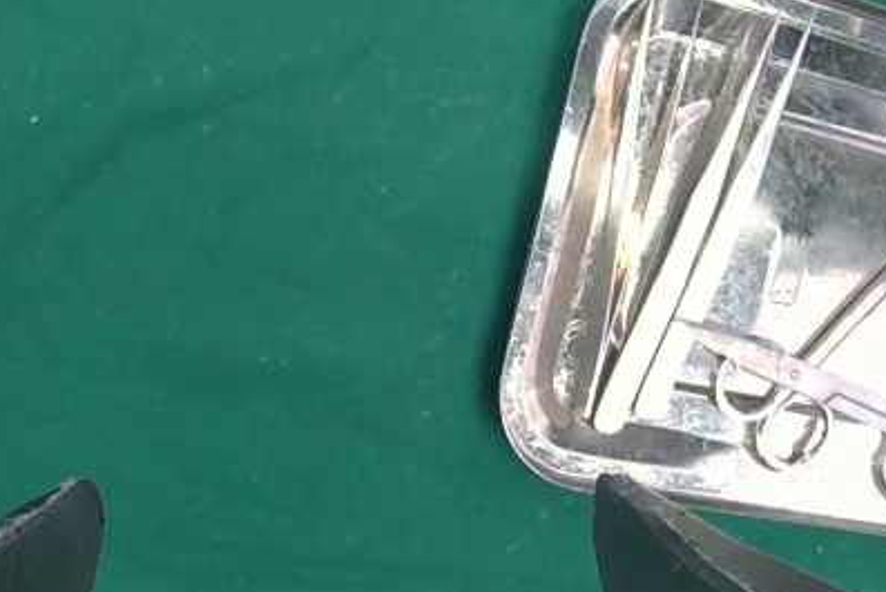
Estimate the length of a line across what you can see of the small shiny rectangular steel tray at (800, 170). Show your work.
Actual size: about 17.0 cm
Edge pixels: (786, 518), (866, 6)
Apparent size = sqrt((866 - 786)^2 + (518 - 6)^2) = 518 px
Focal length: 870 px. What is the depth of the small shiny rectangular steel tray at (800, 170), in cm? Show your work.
Distance from the camera = focal length * actual size / apparent size = 870 * 17.0 / 518 = 28.6 cm
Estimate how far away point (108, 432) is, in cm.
25.0
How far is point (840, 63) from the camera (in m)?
0.273
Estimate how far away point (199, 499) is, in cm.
25.9
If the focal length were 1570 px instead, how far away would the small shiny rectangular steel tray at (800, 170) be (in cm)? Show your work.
Distance from the camera = focal length * actual size / apparent size = 1570 * 17.0 / 518 = 51.5 cm
